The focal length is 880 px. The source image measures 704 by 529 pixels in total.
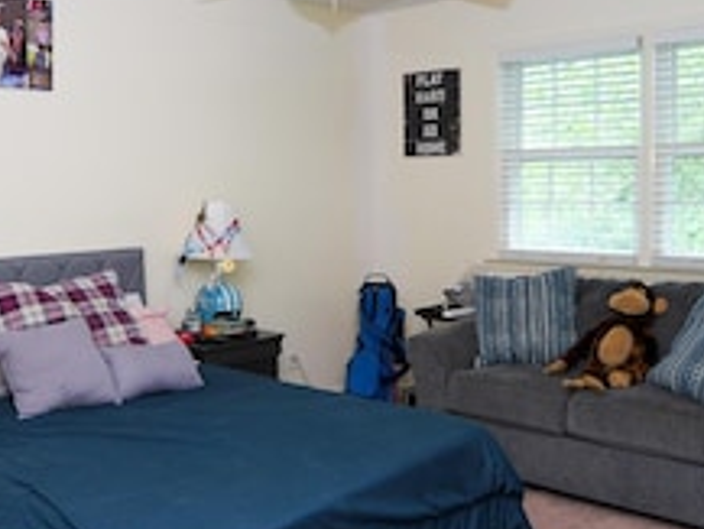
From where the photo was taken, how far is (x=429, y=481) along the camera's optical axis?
2694 millimetres

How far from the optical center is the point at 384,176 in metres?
5.58

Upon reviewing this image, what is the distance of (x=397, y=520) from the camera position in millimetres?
2524

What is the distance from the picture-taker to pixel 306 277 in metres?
5.35

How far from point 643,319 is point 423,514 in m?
1.98

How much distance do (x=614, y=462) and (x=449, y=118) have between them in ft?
7.51

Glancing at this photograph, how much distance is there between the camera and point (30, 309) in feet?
11.5

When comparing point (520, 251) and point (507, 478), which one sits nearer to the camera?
point (507, 478)

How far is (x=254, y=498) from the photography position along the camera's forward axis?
2.31 meters

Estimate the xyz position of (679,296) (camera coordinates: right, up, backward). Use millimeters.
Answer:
(1520, -156, -4360)

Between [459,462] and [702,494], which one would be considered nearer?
[459,462]

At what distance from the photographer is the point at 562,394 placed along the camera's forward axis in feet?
13.0

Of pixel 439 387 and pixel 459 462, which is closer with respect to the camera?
pixel 459 462

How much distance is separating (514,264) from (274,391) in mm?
2097

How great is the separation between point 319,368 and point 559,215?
1.69 metres

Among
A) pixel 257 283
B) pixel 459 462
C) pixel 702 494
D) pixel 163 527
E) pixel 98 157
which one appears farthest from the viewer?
pixel 257 283

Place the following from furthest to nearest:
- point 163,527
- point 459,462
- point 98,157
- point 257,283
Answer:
point 257,283
point 98,157
point 459,462
point 163,527

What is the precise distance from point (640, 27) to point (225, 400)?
2835 mm

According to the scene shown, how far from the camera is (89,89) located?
417cm

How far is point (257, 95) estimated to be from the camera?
196 inches

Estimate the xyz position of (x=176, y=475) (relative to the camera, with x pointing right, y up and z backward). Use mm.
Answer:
(-507, -598, -2444)

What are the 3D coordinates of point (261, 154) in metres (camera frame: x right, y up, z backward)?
(-0.55, 0.63, -5.03)

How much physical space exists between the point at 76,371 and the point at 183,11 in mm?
2203
